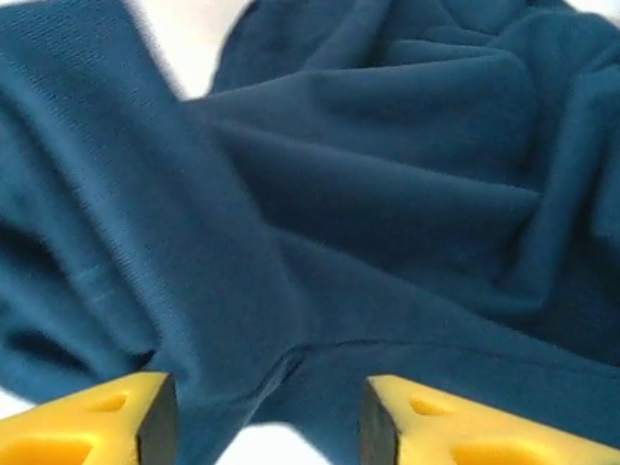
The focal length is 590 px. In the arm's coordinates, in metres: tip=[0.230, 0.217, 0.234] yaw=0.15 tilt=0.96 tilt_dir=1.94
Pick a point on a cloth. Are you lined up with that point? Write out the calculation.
Cloth: pixel (471, 194)
Where the gripper would land if it went straight down: (401, 455)
Offset right in the picture ~ 0.045 m
Offset up in the picture ~ 0.099 m
Picture right, in the arm's axes = (cos(yaw), sin(yaw)) = (cos(0.15), sin(0.15)) = (0.989, 0.149)
Picture up, in the arm's axes = (-sin(yaw), cos(yaw)) = (-0.149, 0.989)
Move = offset right * picture right + offset up * picture up = 0.045 * (0.989, 0.149) + 0.099 * (-0.149, 0.989) = (0.030, 0.105) m
Goal = tip + move = (0.230, 0.217) + (0.030, 0.105) = (0.260, 0.322) m
Length of the move = sqrt(0.030**2 + 0.105**2) = 0.109 m
Lined up (within 0.02 m)? 0.109 >= 0.02, so no
